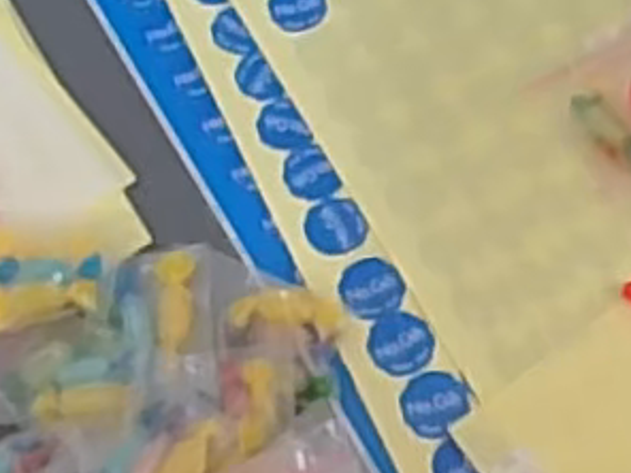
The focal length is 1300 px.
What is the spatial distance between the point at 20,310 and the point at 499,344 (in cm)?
20.4

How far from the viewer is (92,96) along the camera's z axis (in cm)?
61.1

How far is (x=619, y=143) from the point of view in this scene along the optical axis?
57.0 cm

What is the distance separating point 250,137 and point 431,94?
8.7cm

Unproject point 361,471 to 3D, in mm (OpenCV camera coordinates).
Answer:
(19, 94, 530)

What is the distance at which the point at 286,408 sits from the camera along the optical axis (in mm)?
531

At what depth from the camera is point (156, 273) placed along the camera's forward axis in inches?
22.23

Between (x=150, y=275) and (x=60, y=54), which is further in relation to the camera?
(x=60, y=54)

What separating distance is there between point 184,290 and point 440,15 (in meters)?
0.18

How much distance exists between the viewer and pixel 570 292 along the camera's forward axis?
0.56m

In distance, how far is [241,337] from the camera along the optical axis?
0.55 meters

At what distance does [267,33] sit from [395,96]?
0.232ft

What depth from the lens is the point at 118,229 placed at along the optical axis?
57.7cm

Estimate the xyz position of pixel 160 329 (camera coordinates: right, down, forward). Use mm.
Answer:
(-65, 39, 554)

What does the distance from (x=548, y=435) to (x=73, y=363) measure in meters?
0.20

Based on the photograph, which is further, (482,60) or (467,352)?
(482,60)

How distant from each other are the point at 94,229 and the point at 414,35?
17.6cm

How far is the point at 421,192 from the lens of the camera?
1.902 feet

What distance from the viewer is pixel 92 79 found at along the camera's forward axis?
24.18 inches

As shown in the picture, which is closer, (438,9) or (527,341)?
(527,341)

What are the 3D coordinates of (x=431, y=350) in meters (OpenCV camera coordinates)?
(0.049, 0.048, 0.553)
